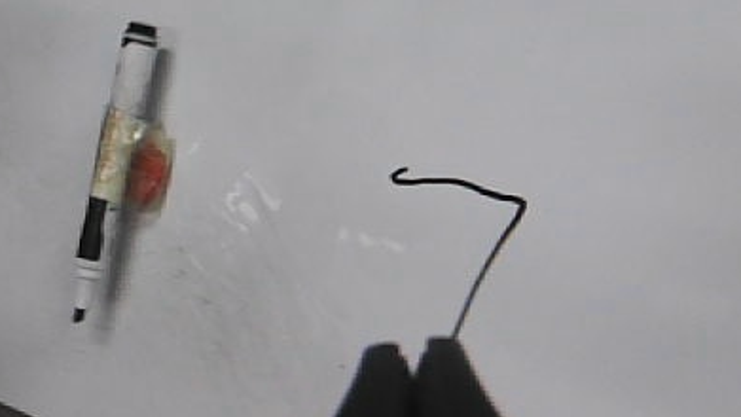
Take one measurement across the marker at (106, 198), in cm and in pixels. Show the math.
Physical size ≈ 13.5 cm
Endpoints: (79, 320), (146, 24)
Size in the image = √((146 - 79)² + (320 - 24)²) = 303 px
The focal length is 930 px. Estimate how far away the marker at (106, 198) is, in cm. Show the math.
Distance = focal length · physical size / size in the image = 930 · 13.5 / 303 = 41.4 cm
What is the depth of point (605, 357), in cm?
32.7
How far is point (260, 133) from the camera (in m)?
0.410
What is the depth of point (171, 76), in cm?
43.6
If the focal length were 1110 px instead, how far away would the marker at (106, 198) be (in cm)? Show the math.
Distance = focal length · physical size / size in the image = 1110 · 13.5 / 303 = 49.5 cm
